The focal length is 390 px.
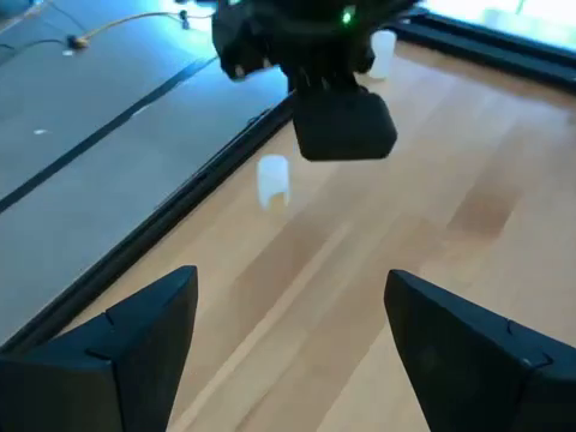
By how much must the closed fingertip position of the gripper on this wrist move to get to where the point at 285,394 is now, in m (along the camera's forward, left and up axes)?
(0.222, 0.005, -0.133)

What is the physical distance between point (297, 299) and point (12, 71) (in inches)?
100.45

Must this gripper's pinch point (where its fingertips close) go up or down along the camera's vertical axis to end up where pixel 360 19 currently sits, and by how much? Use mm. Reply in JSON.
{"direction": "up", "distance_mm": 145}

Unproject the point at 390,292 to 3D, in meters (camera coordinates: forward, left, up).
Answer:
(0.106, -0.027, -0.020)

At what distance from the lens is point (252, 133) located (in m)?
0.505

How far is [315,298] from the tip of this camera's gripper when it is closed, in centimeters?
28.2

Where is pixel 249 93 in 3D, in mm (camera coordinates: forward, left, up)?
(1966, 202, 624)

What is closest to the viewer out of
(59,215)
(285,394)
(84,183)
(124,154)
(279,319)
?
(285,394)

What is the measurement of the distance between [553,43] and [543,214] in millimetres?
317

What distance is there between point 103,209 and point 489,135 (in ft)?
4.620

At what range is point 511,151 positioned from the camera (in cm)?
50.0

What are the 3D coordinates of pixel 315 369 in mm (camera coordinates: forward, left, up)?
(344, -23, -135)

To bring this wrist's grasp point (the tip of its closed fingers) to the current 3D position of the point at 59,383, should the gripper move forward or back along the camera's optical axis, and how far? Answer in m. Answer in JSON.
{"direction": "back", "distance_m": 0.068}

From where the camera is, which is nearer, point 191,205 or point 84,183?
point 191,205

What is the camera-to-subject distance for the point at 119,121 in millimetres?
1840

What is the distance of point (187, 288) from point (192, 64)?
227.1 centimetres

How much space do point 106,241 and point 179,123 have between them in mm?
710

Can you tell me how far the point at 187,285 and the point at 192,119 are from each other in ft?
6.143

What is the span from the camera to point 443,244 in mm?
421

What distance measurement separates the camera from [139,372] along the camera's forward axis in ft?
0.208

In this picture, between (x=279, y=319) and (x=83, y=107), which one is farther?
(x=83, y=107)

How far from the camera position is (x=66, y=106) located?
1922mm

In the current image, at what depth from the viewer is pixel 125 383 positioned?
0.058 m

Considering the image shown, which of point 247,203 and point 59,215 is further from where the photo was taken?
point 59,215

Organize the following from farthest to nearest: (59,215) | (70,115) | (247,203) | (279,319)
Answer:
(70,115), (59,215), (247,203), (279,319)

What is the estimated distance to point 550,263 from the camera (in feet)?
1.337

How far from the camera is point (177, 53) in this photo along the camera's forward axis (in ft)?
7.225
